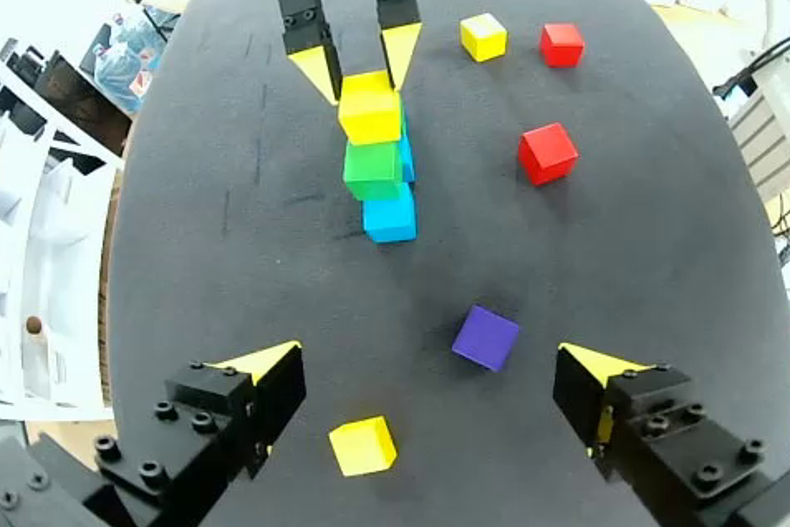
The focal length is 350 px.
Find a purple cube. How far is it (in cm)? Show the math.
Location: (486, 335)
Edges: (473, 362), (498, 313)
Size in pixels = √((498 − 473)² + (362 − 313)²) = 55 px
True size ≈ 3.2 cm
Depth = focal length × true size ÷ size in pixels = 350 × 3.2 ÷ 55 = 20.4 cm
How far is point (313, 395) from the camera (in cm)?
21.3
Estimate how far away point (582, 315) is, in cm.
21.6
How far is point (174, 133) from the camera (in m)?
0.309
